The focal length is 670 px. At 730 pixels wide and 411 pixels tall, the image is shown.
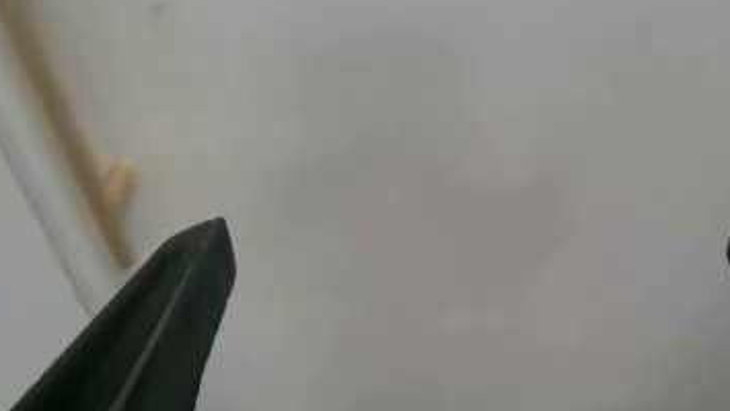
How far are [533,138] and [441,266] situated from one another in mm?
68

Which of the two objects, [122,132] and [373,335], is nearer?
[122,132]

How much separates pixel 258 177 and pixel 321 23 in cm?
6.3

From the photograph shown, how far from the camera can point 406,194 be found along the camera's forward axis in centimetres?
25.4

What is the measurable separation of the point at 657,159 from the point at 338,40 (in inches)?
4.92

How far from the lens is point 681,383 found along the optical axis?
329 mm

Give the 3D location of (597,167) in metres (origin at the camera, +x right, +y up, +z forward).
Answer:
(0.088, 0.014, 0.246)

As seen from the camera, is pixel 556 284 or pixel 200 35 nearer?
pixel 200 35

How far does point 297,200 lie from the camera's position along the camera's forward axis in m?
0.255

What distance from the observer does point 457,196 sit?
253mm

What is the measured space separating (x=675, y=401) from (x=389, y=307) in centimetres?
17.6

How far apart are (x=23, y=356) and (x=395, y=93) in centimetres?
21.2

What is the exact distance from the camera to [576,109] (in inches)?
9.10

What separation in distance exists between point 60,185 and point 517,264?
6.92 inches

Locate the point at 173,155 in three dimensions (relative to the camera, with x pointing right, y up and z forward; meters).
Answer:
(-0.065, 0.017, 0.243)

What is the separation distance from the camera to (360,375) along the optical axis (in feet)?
1.049

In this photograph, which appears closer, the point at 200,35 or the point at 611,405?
the point at 200,35

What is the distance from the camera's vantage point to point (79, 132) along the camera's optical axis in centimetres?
23.8

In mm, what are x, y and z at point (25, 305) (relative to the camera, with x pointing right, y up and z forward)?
(-139, -42, 291)

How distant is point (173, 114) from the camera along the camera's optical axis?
9.18 inches

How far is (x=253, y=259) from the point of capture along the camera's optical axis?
273 mm
